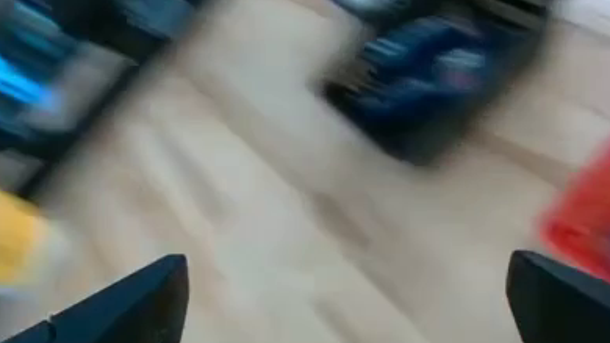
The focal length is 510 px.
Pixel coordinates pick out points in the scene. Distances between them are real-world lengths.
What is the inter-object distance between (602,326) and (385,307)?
26.0cm

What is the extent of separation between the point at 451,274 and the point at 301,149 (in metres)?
0.179

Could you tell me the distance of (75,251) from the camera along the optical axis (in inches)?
21.76

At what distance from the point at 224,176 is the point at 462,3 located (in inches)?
9.97

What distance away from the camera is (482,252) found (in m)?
0.317

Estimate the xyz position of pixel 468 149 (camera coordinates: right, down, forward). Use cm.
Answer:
(11.5, -1.5, 35.9)

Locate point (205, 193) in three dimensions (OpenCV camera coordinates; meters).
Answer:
(-0.094, 0.021, 0.485)

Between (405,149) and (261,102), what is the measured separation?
205mm

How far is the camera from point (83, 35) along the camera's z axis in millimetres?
604

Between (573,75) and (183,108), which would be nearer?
(573,75)

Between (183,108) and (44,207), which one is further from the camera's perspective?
(44,207)

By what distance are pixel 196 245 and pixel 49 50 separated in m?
0.313

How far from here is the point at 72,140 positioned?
644 millimetres

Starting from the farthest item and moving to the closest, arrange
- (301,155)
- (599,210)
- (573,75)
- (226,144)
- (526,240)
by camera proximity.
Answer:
(226,144)
(301,155)
(573,75)
(526,240)
(599,210)

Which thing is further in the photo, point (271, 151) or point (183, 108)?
point (183, 108)

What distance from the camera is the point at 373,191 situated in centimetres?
38.4

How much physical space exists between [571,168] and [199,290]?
0.297 meters

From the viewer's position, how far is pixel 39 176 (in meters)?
0.646

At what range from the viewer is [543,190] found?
0.316 meters

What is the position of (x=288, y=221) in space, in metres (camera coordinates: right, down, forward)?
(-0.013, 0.041, 0.414)

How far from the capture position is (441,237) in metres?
0.337

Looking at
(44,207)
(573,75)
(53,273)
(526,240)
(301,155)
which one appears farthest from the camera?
(44,207)

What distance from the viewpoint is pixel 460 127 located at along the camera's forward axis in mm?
351
